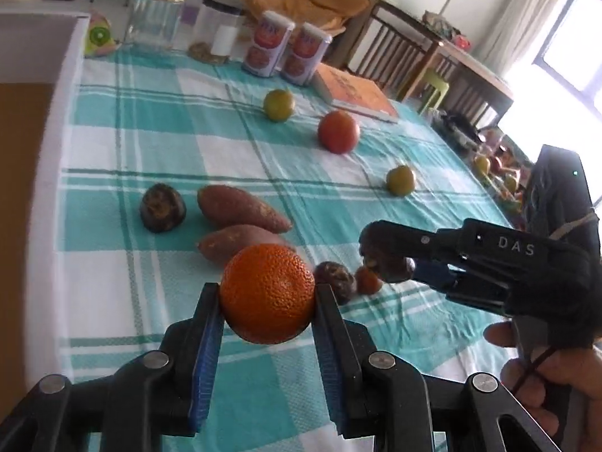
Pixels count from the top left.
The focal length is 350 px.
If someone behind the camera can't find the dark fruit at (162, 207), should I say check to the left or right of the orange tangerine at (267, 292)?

left

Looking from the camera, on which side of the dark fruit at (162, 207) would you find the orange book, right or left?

right

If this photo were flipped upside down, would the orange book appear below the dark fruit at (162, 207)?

yes

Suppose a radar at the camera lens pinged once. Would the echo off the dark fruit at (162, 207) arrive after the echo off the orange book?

no

